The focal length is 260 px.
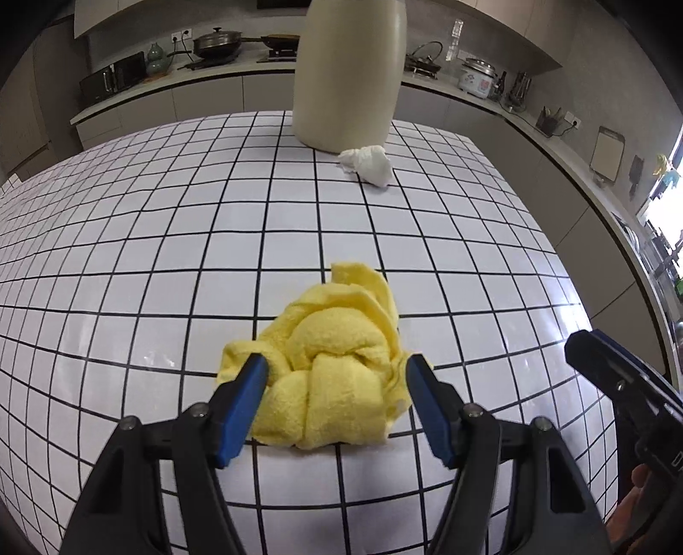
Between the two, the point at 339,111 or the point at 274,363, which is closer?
the point at 274,363

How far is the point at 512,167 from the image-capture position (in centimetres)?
124.7

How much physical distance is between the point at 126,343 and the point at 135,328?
13mm

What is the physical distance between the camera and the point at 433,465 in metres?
0.122

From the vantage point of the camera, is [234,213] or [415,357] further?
[234,213]

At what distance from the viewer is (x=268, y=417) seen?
106mm

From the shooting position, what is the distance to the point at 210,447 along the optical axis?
0.060 m

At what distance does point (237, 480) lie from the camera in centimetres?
10.8

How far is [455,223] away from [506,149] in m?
1.681

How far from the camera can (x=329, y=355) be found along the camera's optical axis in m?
0.115

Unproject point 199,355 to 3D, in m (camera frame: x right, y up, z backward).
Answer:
(-0.084, -0.041, -0.144)

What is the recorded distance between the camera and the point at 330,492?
0.111 meters

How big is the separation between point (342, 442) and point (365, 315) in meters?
0.074

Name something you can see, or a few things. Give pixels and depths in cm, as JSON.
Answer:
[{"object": "yellow cloth", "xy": [333, 376], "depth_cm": 10.8}]

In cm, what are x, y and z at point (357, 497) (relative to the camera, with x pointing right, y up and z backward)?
(1.4, -11.4, -11.0)

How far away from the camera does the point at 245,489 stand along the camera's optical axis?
105mm

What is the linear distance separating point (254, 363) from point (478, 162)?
44.8 cm

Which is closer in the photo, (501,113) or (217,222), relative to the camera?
(217,222)
